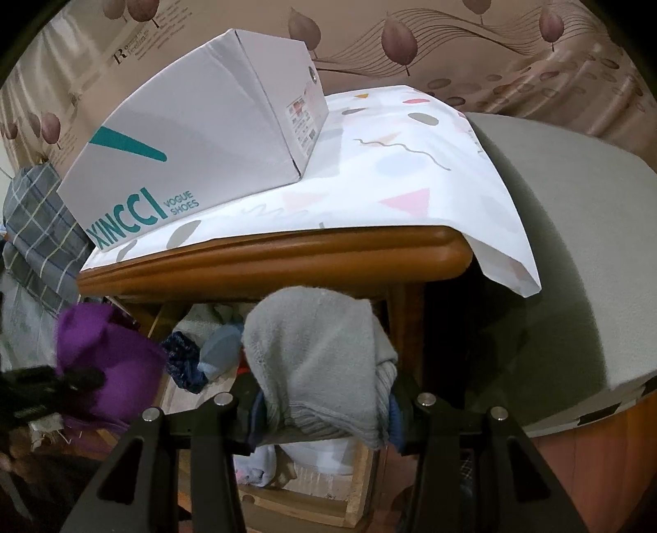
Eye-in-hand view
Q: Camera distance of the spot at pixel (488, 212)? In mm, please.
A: Close to 116 mm.
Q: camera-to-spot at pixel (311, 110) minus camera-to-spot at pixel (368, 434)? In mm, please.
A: By about 122 mm.
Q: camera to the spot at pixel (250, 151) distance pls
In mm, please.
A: I'd say 142 mm.
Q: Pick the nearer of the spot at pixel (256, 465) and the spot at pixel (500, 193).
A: The spot at pixel (500, 193) is nearer.
